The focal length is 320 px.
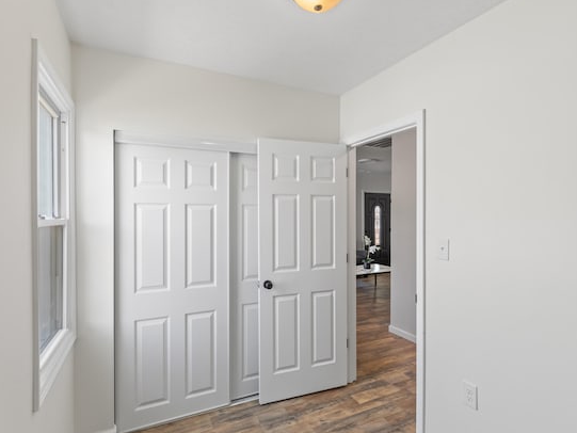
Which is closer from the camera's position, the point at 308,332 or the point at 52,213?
the point at 52,213

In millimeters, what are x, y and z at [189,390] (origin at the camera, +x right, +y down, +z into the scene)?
(-730, 1282, 2318)

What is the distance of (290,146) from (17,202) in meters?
1.81

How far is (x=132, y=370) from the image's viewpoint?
7.05 feet

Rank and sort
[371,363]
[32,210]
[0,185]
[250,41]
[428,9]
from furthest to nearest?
[371,363] > [250,41] > [428,9] > [32,210] > [0,185]

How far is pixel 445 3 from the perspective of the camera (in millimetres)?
1598

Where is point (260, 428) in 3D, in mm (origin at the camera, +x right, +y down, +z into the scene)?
(-193, 1468, 2189)

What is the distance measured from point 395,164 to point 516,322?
286 cm

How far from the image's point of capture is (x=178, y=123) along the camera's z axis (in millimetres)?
2258

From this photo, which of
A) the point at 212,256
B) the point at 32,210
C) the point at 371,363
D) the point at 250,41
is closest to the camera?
the point at 32,210

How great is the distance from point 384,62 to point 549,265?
63.2 inches

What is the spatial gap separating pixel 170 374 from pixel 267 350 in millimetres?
719

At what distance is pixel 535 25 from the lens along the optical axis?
1455 millimetres

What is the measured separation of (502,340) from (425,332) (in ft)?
1.51

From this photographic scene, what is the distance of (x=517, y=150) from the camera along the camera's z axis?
1518mm

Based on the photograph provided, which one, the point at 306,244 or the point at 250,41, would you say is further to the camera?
the point at 306,244

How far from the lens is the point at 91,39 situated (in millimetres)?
1926

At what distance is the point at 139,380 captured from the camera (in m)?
2.17

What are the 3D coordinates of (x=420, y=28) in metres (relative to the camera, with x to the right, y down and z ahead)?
(0.75, -1.07, 1.81)

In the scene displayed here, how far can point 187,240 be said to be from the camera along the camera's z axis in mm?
2310

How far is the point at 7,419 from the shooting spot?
97 cm

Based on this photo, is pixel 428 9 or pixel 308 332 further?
pixel 308 332

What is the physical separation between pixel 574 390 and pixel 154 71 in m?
2.86
